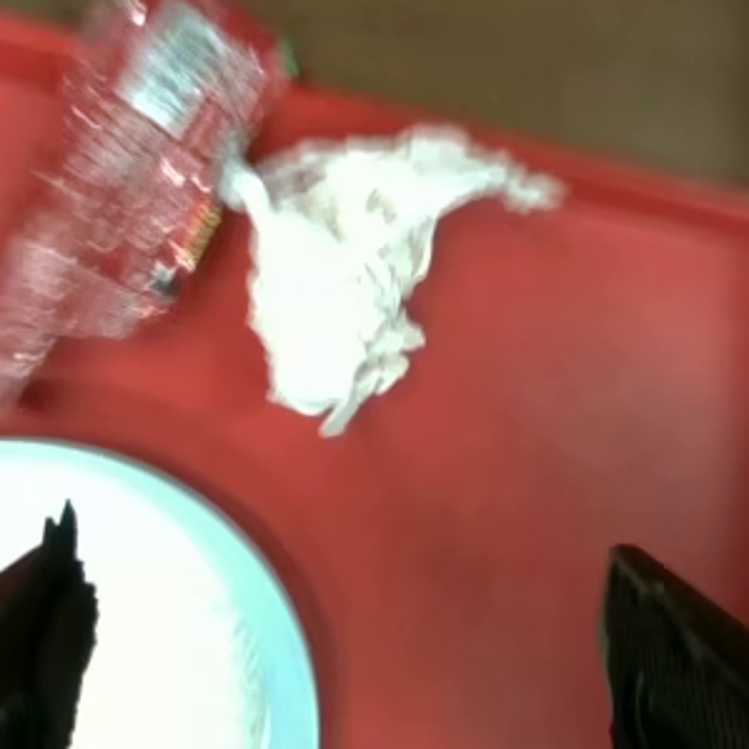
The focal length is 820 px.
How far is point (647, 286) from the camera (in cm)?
29.8
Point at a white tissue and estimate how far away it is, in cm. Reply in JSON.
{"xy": [346, 201], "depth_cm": 23.6}
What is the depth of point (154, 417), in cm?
25.0
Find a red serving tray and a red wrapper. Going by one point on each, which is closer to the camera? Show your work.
Red serving tray: at (635, 397), depth ≈ 29.7 cm
Red wrapper: at (179, 68), depth ≈ 22.8 cm
Comparison: 22.8 < 29.7
Closer to the camera: red wrapper
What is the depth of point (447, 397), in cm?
27.7
